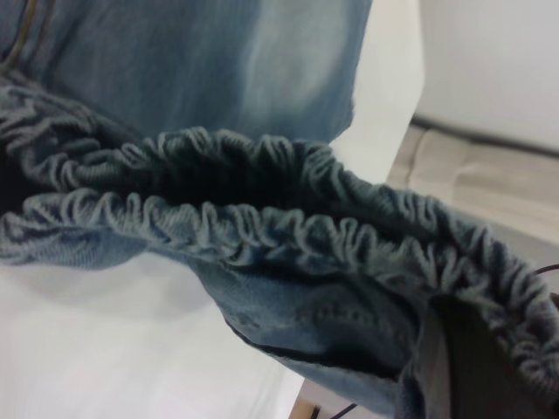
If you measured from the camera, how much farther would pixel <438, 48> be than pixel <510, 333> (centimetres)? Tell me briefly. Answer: The gap is 82.3 cm.
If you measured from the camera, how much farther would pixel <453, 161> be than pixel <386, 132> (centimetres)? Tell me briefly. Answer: The gap is 47.6 cm.
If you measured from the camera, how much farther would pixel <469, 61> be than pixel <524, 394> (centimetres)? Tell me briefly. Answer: The gap is 84.3 cm.
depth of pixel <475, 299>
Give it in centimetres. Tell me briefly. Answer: Maybe 11.0 cm.
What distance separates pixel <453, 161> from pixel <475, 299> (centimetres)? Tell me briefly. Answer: My estimate is 121.1 cm.
